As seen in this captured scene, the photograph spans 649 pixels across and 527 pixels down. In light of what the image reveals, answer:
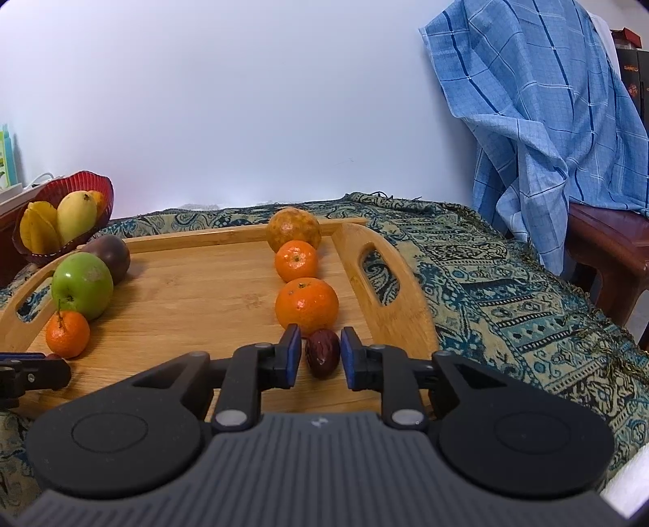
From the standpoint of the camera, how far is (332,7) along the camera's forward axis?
1.482 feet

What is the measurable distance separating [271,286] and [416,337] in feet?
0.437

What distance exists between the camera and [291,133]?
56.8 cm

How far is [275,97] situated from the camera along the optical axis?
532 mm

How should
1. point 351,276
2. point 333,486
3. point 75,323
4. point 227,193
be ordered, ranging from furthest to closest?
point 227,193 → point 351,276 → point 75,323 → point 333,486

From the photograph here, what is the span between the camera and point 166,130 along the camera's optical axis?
528 millimetres

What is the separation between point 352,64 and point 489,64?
0.967ft

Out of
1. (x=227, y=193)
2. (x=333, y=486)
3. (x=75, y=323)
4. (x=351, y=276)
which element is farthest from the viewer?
(x=227, y=193)

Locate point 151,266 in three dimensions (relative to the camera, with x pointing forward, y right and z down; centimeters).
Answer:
(28.8, -18.2, 0.7)

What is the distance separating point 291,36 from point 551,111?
21.30 inches

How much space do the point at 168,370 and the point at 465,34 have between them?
72.8 cm

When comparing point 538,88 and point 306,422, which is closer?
point 306,422

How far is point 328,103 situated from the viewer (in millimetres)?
548

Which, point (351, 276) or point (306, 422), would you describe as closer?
point (306, 422)

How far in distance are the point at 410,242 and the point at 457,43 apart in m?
0.480

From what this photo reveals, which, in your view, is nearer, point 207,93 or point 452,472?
point 452,472

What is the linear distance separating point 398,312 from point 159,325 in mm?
176

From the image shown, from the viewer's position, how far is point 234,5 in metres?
0.428

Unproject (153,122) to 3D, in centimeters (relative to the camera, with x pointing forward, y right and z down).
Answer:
(51.5, -35.0, -28.6)

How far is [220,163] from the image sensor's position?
1.889ft

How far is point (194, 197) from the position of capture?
0.597 meters

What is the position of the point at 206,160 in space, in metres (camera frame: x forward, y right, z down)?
(0.568, -0.236, -0.203)

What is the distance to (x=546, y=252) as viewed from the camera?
1.376ft
